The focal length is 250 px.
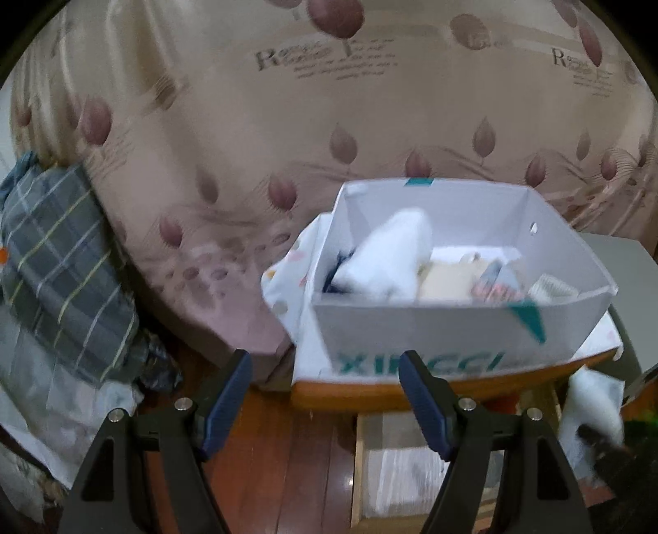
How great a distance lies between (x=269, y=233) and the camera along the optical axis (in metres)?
0.546

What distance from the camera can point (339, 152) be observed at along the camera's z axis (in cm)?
44.9

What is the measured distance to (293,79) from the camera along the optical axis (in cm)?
33.7

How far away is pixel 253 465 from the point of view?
564 mm

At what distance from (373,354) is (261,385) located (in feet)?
2.078

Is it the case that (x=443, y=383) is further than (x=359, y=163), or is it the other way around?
(x=359, y=163)

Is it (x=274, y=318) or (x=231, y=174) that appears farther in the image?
(x=274, y=318)

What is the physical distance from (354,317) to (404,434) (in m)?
0.326

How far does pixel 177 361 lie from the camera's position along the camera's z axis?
886mm

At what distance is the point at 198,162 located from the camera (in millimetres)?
423

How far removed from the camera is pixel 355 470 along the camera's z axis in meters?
0.285

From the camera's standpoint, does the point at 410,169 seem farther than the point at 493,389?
Yes

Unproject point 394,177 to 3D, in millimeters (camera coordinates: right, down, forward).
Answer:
(145, -221, 480)

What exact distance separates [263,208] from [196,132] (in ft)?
0.727

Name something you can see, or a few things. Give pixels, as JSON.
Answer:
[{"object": "plaid grey garment", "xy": [62, 255]}]

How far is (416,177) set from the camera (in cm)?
47.6

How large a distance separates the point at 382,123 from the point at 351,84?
95 mm

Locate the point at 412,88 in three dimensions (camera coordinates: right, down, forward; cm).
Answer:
(15.5, -34.7, 33.0)
